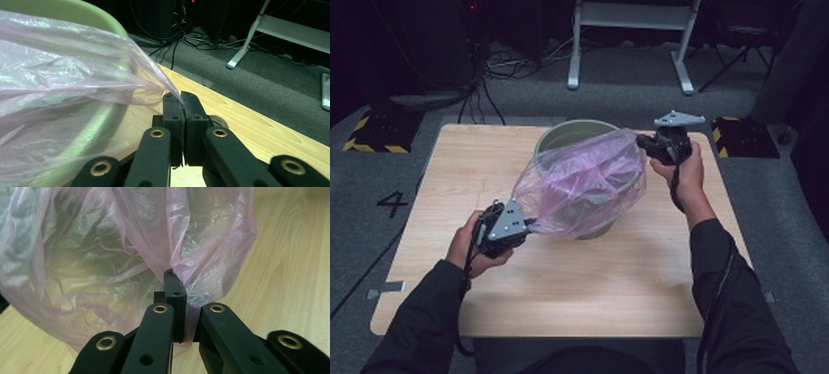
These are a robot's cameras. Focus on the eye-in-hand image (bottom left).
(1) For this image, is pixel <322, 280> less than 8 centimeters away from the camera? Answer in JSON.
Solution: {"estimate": false}
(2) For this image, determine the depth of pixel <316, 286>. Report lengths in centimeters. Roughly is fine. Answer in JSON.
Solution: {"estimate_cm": 20}
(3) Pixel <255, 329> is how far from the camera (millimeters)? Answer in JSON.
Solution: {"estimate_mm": 195}
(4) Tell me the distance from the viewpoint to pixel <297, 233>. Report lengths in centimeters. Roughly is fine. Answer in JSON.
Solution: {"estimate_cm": 25}
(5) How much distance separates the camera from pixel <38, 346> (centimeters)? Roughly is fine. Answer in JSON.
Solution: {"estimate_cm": 28}
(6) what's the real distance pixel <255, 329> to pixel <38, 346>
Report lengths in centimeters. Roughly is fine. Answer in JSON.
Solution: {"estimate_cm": 33}
